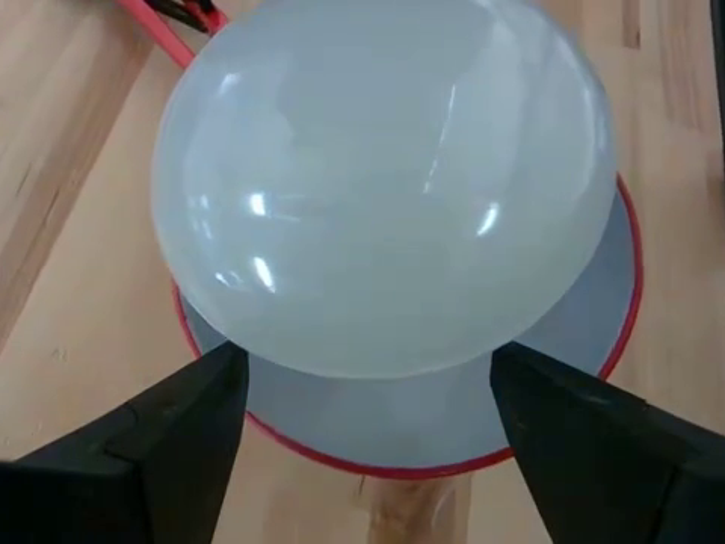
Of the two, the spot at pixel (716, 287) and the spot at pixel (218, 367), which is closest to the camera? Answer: spot at pixel (218, 367)
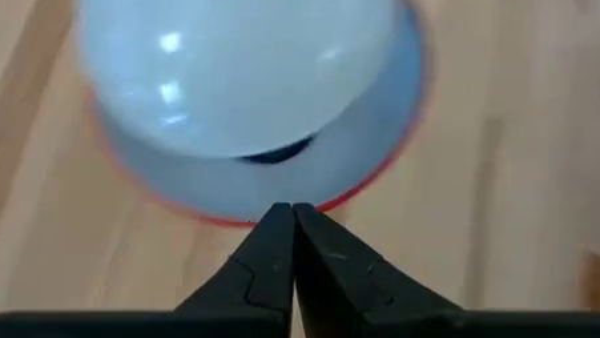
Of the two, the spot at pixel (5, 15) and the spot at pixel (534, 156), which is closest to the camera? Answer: spot at pixel (5, 15)
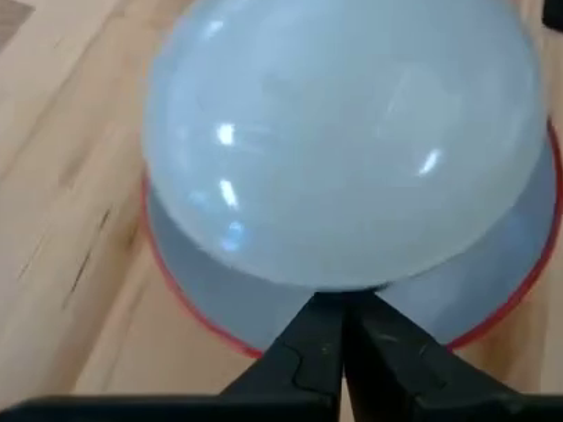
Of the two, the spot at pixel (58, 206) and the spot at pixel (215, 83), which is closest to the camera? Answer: spot at pixel (215, 83)
